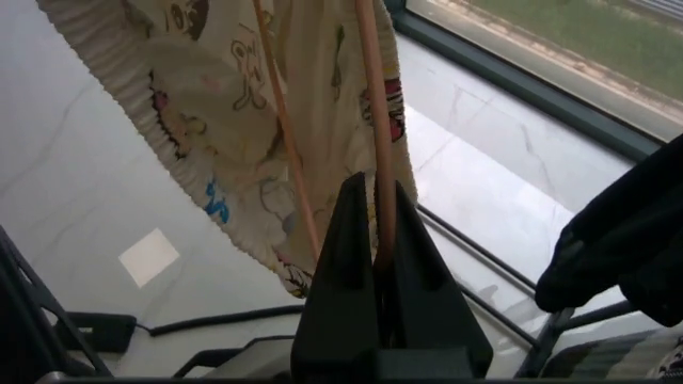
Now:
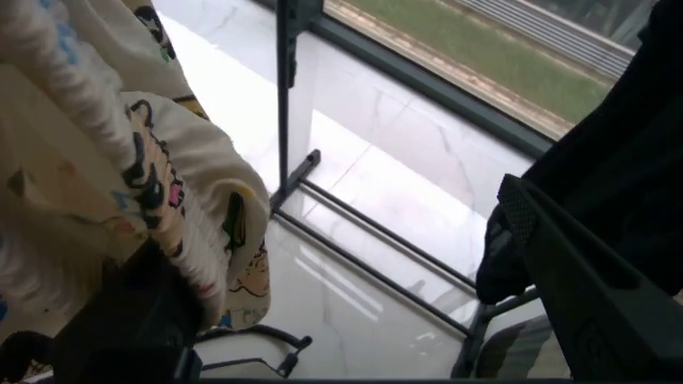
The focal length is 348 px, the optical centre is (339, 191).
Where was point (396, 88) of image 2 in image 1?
[477, 84]
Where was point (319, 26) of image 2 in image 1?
[402, 23]
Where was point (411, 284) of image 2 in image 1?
[481, 288]
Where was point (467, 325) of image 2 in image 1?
[535, 336]
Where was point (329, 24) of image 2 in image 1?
[411, 20]
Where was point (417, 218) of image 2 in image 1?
[489, 219]
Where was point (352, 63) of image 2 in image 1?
[433, 59]
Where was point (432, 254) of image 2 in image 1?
[502, 258]
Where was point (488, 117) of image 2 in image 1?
[580, 116]
